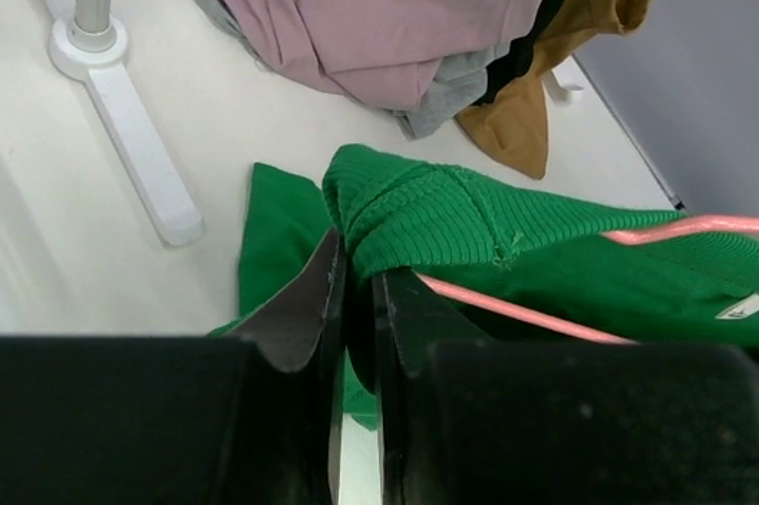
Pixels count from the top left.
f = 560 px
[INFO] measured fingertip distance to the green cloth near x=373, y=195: 27 mm
